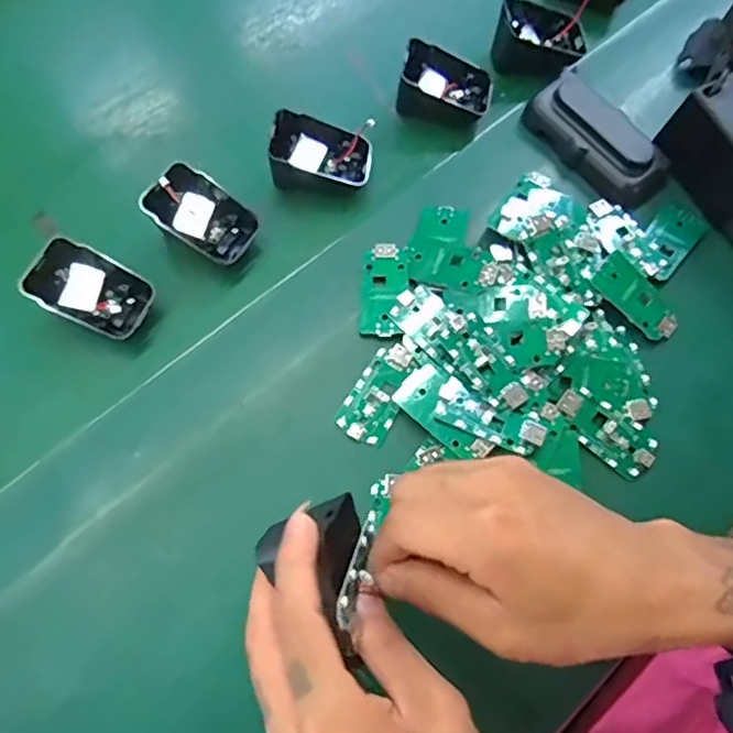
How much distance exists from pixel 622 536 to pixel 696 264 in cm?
24.6

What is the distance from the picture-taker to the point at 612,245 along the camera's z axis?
423 mm

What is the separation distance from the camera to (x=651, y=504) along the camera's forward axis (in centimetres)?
36.7

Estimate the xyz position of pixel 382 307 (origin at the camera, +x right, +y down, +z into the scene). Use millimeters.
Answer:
(10, -37, 396)

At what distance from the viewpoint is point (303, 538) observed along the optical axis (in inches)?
9.84

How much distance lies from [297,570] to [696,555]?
0.171 metres

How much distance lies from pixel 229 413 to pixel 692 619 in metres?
0.255

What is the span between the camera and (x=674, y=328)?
40.3cm

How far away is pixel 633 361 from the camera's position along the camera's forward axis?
1.304 ft

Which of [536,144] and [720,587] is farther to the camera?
[536,144]

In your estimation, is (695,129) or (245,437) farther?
(695,129)

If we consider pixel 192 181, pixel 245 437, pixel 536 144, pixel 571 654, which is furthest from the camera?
pixel 536 144

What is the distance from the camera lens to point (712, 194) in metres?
0.435

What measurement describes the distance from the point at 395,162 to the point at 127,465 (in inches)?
11.10

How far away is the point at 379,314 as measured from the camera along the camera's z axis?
395mm

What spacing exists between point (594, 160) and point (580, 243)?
72 millimetres

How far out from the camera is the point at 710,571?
0.263m

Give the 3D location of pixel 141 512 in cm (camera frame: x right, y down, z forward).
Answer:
(-12.9, 8.3, 35.6)

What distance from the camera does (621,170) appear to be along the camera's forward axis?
0.425 metres

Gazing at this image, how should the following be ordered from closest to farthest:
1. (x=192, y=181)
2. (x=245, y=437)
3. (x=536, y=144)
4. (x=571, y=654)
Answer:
(x=571, y=654) → (x=245, y=437) → (x=192, y=181) → (x=536, y=144)

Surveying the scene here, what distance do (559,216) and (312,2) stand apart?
0.929 ft

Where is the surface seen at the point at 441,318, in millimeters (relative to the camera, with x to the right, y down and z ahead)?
(47, -30, 392)

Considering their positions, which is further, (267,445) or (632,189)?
(632,189)
